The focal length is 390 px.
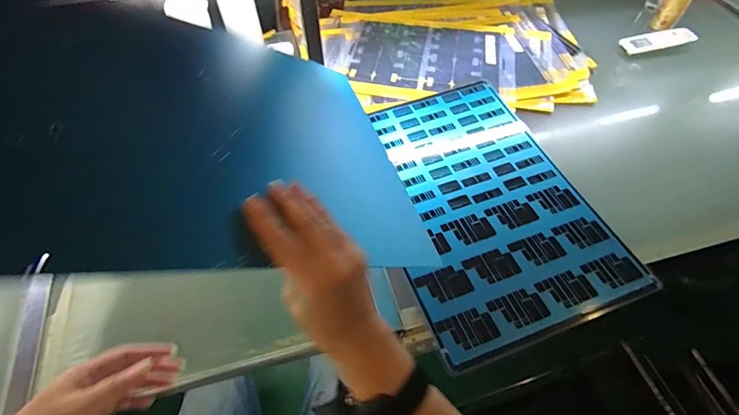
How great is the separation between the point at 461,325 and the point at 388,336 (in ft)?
0.885

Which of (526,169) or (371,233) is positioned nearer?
(371,233)

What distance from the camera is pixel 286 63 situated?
651 mm

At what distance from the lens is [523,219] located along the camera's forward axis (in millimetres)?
650

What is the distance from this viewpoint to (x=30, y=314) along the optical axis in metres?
0.549

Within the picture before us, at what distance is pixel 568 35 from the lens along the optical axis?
0.941 m

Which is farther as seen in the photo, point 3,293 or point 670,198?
point 670,198

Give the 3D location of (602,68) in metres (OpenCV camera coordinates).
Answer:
(0.647, -0.387, 1.087)

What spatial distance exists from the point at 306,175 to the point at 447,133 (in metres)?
0.287

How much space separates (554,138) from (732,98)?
0.565m

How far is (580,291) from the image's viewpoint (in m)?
0.581

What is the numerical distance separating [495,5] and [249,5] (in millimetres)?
624

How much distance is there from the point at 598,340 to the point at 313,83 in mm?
1207

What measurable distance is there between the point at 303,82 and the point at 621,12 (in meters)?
0.917

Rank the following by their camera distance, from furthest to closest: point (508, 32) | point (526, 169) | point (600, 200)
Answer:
point (600, 200)
point (508, 32)
point (526, 169)

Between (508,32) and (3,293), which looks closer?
(3,293)

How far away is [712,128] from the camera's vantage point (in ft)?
3.781

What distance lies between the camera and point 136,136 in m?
0.742

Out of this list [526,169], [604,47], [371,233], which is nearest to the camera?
[371,233]

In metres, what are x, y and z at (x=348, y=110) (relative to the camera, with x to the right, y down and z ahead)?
(-0.036, -0.168, 0.666)

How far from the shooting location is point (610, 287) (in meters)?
0.582

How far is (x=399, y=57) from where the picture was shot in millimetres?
888

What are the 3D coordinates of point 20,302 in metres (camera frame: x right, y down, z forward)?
(-0.511, 0.140, 0.554)
